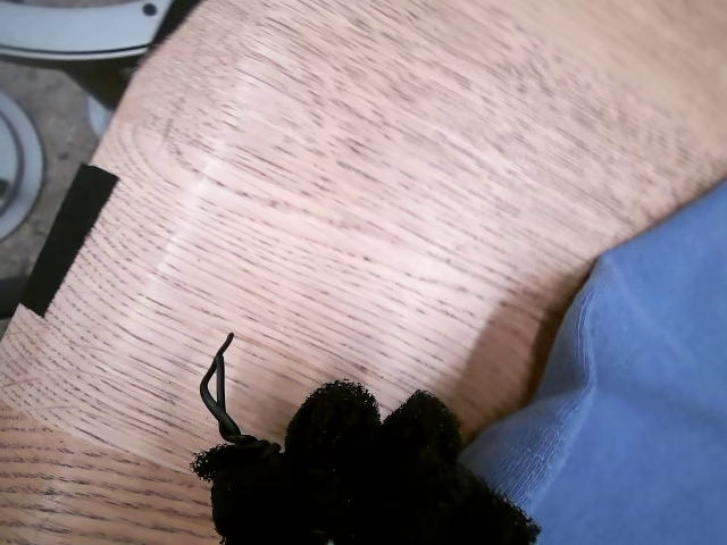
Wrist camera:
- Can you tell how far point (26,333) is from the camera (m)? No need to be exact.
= 0.09
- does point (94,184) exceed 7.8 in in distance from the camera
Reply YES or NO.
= NO
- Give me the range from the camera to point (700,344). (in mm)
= 126
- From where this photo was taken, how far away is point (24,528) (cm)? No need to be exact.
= 9
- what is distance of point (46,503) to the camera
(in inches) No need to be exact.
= 4
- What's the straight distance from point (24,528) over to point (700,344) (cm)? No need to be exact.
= 19
